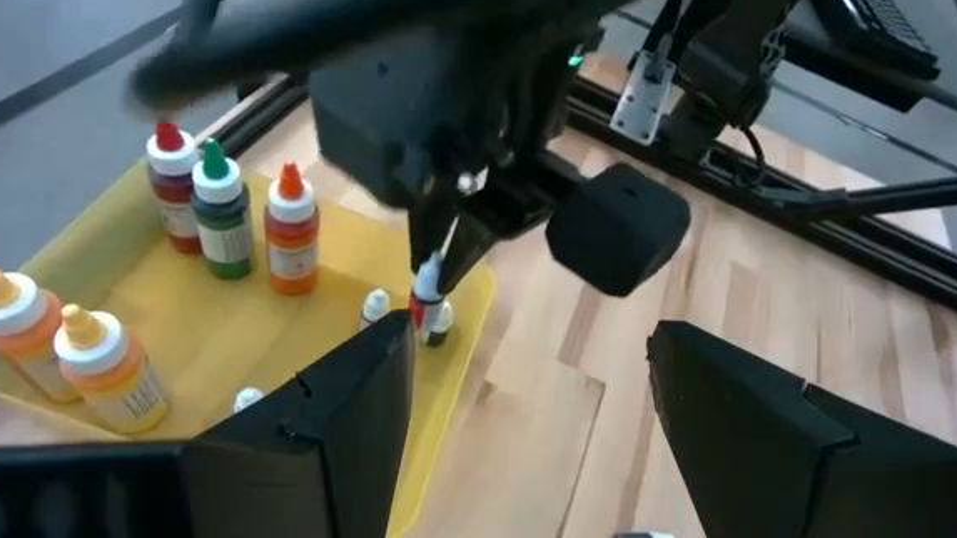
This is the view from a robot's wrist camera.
Is it a move to the right to line the TCP up with the small food coloring bottle at (10,309)?
a) Yes
b) No
b
Is it a move to the right to line the TCP up with the orange bottle at (293,214)?
a) Yes
b) No
b
How far ahead of the fingertips, along the gripper's axis, is the small food coloring bottle at (10,309)?
a) 5.2 inches
b) 11.2 inches
c) 1.1 inches
d) 2.4 inches
a
How far forward must the end effector still travel before its fingertips draw level with the orange bottle at (293,214)?
a) 4.8 inches
b) 8.8 inches
b
